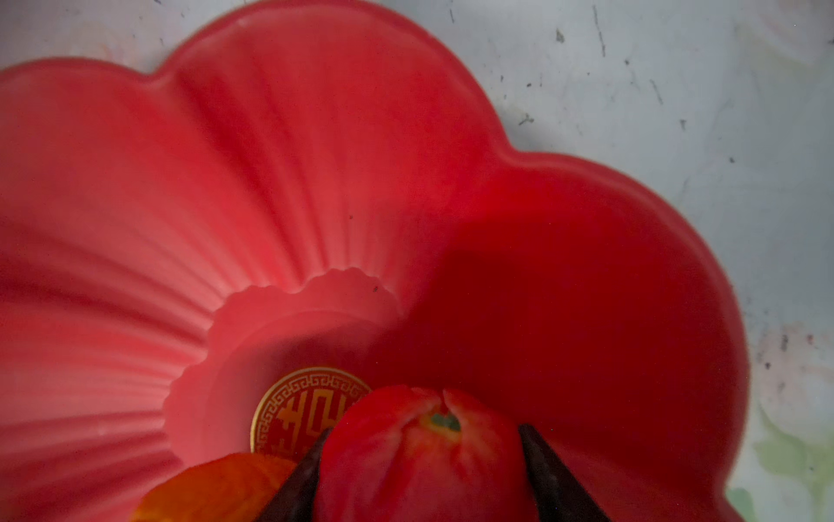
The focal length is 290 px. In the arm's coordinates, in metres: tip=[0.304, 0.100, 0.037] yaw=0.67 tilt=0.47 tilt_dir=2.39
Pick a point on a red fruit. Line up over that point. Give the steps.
Red fruit: at (406, 452)
Going straight down, the gripper lands at: (424, 402)
Offset right in the picture ≈ -0.001 m
Offset up in the picture ≈ 0.011 m, ignoring height (the point only appears below the landing spot because of the viewpoint)
Picture right, in the arm's axes = (cos(yaw), sin(yaw)) = (cos(0.67), sin(0.67)) = (0.784, 0.621)
Picture up, in the arm's axes = (-sin(yaw), cos(yaw)) = (-0.621, 0.784)
Move = offset right × picture right + offset up × picture up = -0.001 × (0.784, 0.621) + 0.011 × (-0.621, 0.784) = (-0.008, 0.008) m
Goal = tip + move = (0.304, 0.100) + (-0.008, 0.008) = (0.296, 0.108) m
Distance to move = √((-0.008)² + 0.008²) = 0.011 m
Lined up before moving (within 0.02 m)? 0.011 < 0.02, so yes
